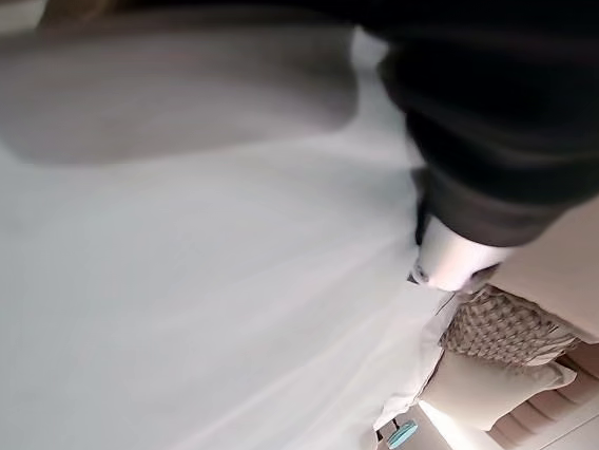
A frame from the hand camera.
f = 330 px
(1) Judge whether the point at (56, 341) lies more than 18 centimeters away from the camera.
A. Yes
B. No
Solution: B. No
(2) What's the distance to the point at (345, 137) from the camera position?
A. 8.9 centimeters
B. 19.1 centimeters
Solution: A. 8.9 centimeters
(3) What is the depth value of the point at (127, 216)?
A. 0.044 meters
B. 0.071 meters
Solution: B. 0.071 meters
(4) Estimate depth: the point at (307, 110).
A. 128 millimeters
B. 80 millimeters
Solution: B. 80 millimeters
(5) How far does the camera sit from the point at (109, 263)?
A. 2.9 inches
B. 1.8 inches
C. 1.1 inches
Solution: A. 2.9 inches
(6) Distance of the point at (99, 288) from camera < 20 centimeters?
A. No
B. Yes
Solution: B. Yes
